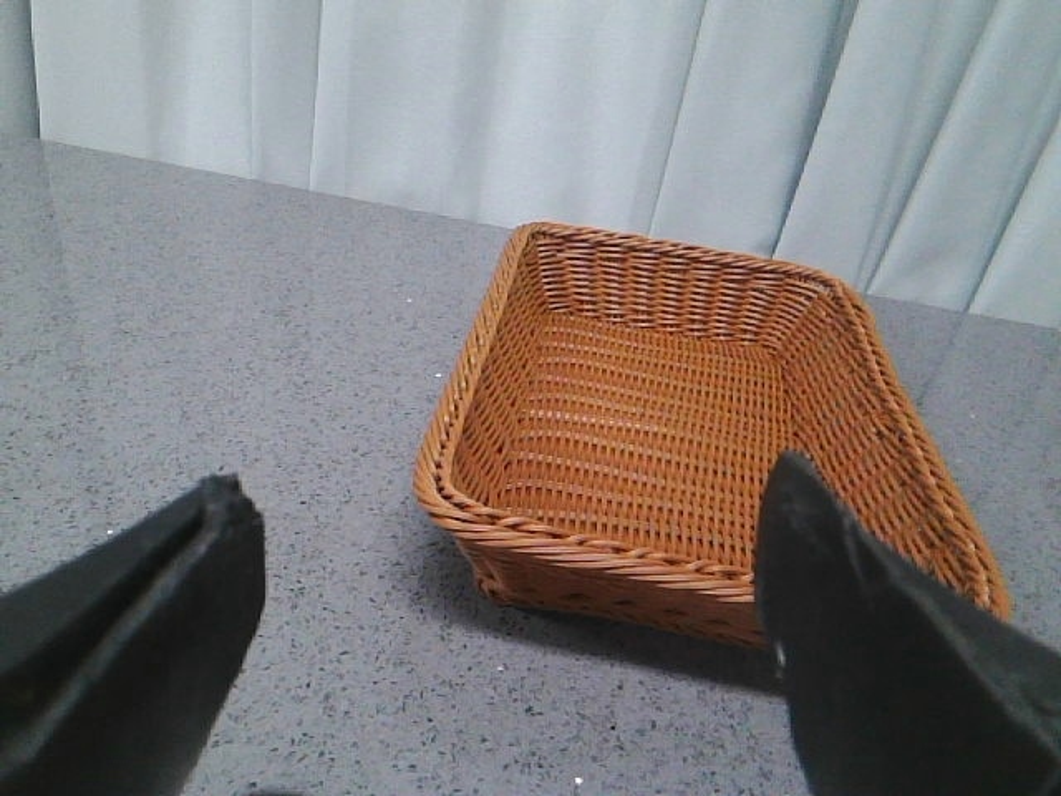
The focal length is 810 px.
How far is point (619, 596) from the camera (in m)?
0.333
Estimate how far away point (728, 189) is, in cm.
71.4
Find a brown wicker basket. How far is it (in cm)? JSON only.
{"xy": [663, 413], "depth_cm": 50.2}
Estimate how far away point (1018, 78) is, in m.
0.649
